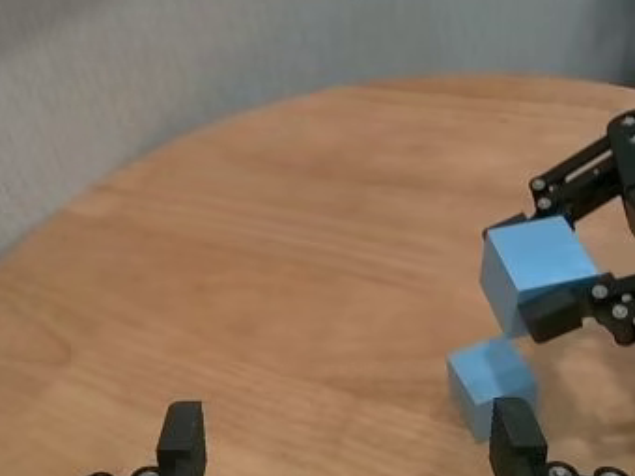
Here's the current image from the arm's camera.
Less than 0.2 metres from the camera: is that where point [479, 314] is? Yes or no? No.
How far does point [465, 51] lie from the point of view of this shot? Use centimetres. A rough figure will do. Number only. 89
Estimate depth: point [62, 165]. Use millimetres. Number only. 520
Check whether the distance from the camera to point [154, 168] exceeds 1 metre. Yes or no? No.
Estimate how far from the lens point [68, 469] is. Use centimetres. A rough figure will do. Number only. 36
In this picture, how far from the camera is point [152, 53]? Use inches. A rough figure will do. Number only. 21
